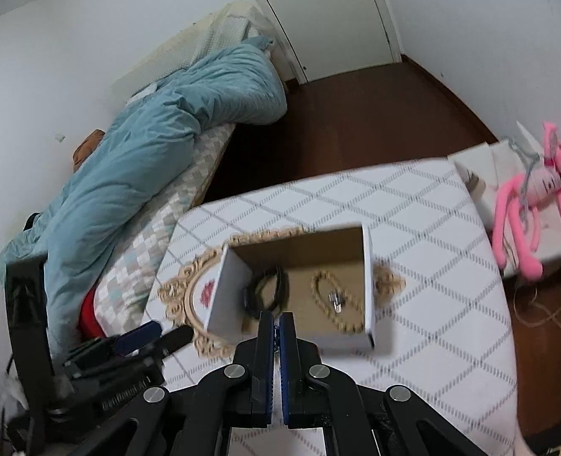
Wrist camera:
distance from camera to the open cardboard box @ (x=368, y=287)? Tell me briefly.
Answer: The range from the camera to the open cardboard box @ (x=368, y=287) is 8.8in.
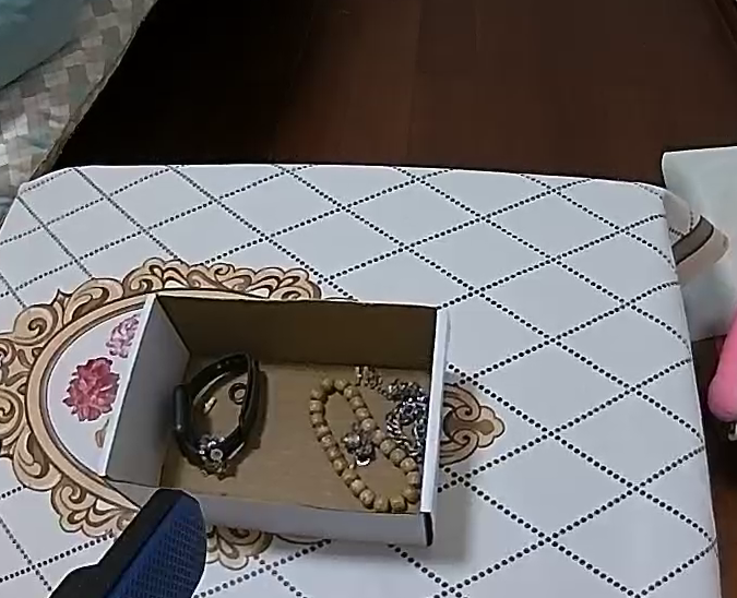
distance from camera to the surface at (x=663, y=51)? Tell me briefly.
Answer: The range from the camera to the surface at (x=663, y=51) is 51.2in.
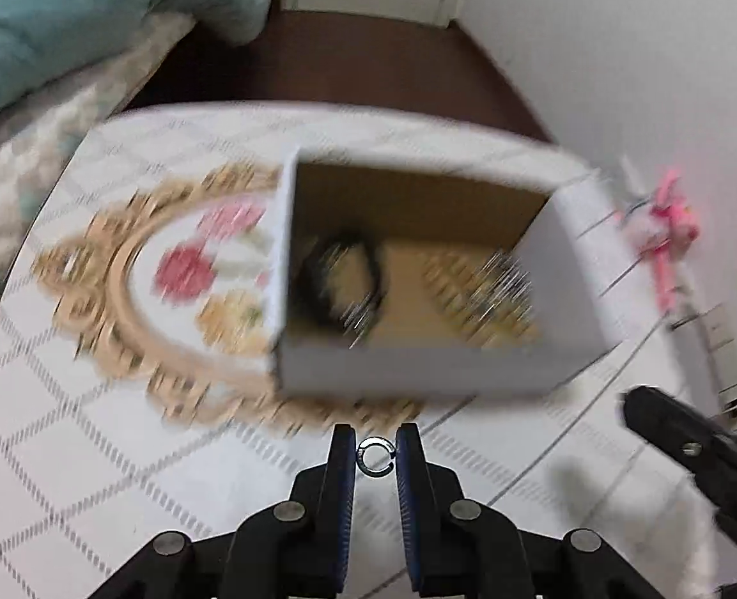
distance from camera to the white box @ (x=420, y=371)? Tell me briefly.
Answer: The range from the camera to the white box @ (x=420, y=371) is 7.3in.
